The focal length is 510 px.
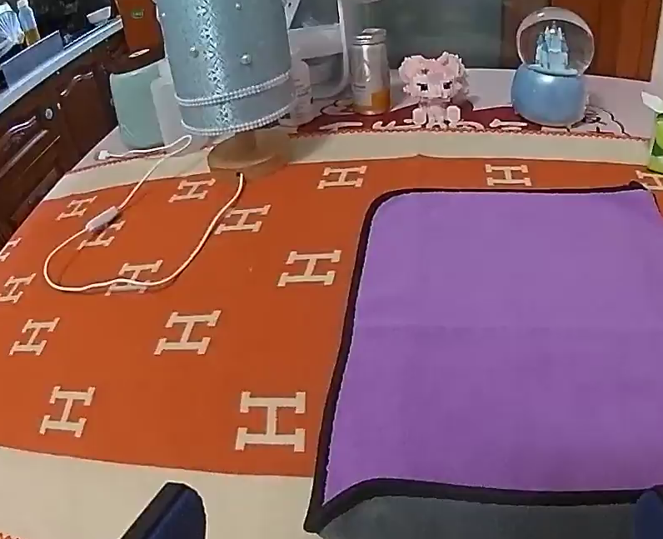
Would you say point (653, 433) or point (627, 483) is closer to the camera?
point (627, 483)

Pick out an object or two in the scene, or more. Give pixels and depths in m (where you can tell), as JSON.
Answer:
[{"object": "snow globe", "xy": [552, 67], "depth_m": 0.563}, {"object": "white cord", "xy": [103, 220]}, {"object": "blue lamp", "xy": [226, 47], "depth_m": 0.463}, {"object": "purple towel", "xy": [534, 346], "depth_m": 0.328}]

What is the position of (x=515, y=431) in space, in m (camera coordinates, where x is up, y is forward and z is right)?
(-0.096, 0.283, 0.110)

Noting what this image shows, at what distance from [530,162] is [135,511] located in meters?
0.500

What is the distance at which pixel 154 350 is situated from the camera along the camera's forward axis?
1.275 ft

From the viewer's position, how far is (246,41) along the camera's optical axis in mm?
465

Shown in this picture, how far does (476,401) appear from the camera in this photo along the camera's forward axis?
304 millimetres

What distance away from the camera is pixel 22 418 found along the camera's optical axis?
0.356 m

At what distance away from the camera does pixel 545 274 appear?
380mm

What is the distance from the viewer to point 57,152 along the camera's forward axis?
1.605 metres

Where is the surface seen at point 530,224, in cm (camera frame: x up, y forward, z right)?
(4.3, 43.0, 17.5)

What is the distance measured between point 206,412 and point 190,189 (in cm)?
31.8

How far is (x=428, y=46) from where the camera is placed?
2.790 feet

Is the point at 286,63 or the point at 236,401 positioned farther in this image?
the point at 286,63

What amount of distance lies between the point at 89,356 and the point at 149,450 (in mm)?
123

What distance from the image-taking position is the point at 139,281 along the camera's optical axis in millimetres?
450

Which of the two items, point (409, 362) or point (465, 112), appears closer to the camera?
point (409, 362)

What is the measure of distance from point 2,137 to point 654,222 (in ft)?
5.456
